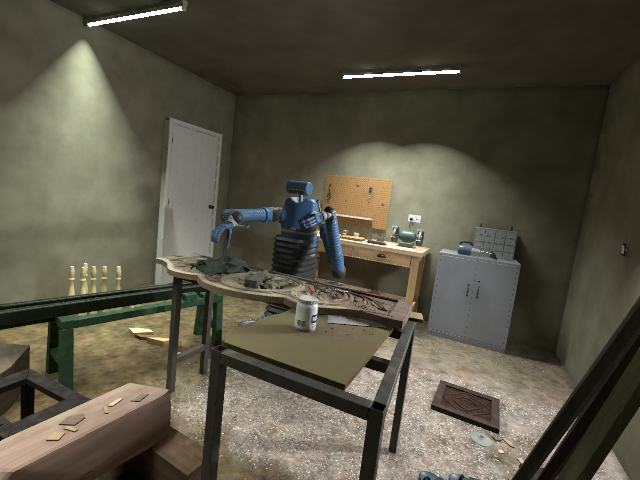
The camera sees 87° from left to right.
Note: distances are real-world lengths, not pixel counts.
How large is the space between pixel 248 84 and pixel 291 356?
14.039 ft

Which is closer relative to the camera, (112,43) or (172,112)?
(112,43)

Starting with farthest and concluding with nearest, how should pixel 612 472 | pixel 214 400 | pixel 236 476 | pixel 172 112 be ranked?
1. pixel 172 112
2. pixel 612 472
3. pixel 236 476
4. pixel 214 400

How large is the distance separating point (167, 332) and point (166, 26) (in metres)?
2.772

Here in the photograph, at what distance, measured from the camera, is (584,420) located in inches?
51.80

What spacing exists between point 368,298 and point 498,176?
2.746 m

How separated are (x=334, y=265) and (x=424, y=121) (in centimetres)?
247.8

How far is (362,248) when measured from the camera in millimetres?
3776

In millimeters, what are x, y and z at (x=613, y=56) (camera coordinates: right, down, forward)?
(2358, -1474, 2715)

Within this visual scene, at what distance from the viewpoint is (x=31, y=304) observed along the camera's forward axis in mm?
1964

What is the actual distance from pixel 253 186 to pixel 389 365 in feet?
14.030

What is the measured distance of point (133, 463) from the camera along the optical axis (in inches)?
58.96

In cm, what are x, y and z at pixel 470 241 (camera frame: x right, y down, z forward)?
(156.2, 1.6, 350.6)

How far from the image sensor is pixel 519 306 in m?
3.652

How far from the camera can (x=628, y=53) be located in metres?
2.645

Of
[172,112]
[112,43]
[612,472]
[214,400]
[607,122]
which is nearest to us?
[214,400]

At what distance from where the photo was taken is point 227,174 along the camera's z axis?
518.1 centimetres

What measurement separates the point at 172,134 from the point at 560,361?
486.7 centimetres

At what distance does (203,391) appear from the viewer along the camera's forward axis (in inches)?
84.54

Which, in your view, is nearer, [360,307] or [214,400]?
[214,400]

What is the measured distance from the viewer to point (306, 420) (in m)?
1.980

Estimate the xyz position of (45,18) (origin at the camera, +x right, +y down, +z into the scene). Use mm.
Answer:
(-2329, -1880, 2867)

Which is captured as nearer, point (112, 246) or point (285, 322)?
point (285, 322)
